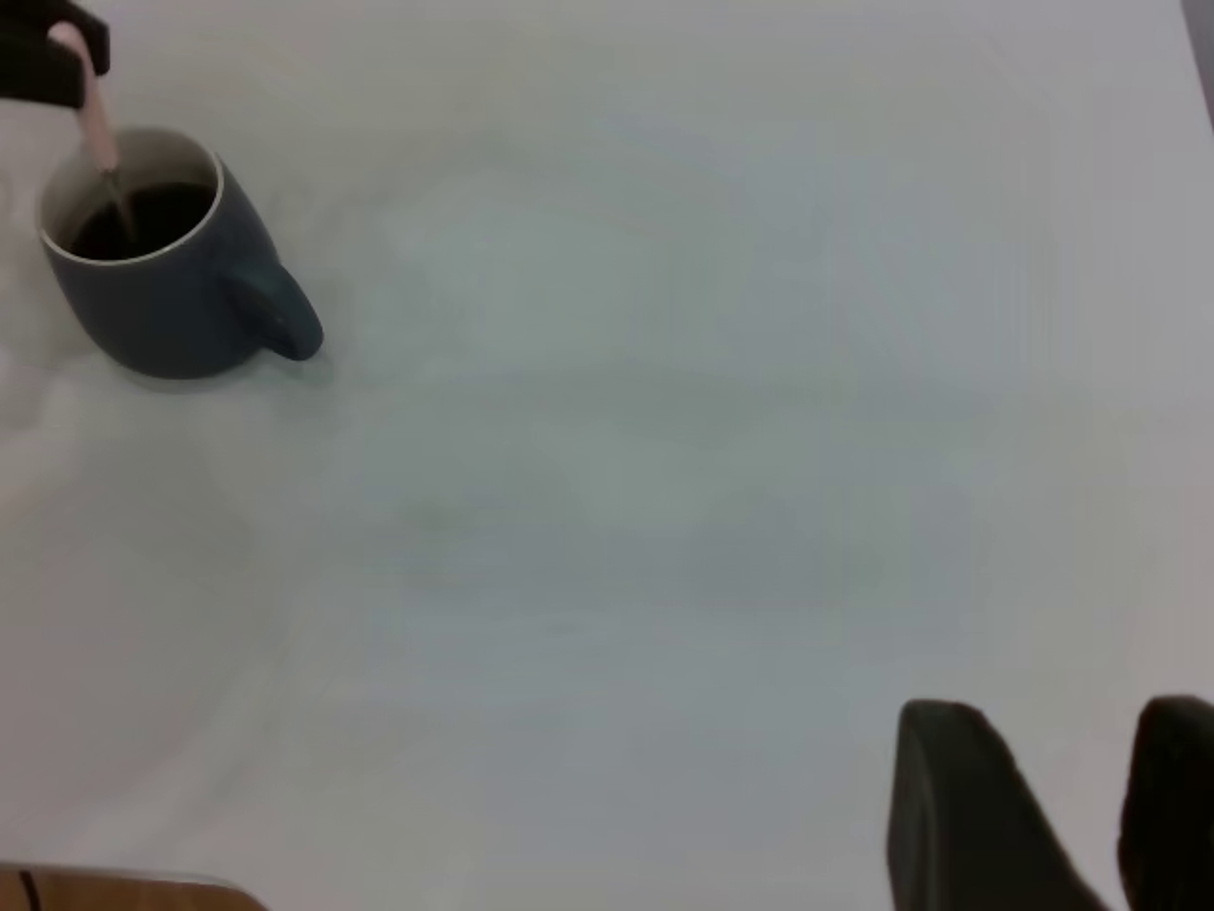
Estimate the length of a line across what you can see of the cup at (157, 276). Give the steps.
Physical size ≈ 9.5 cm
Opposite edges: (80, 322), (258, 216)
Apparent size = √((258 - 80)² + (322 - 216)²) = 207 px
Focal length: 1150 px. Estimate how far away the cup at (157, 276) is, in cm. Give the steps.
Distance = focal length × physical size / apparent size = 1150 × 9.5 / 207 = 52.8 cm
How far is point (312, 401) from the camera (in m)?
0.56
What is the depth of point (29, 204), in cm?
62.5
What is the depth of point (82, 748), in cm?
47.7
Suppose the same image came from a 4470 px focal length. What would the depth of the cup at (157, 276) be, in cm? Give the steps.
Distance = focal length × physical size / apparent size = 4470 × 9.5 / 207 = 205.1 cm
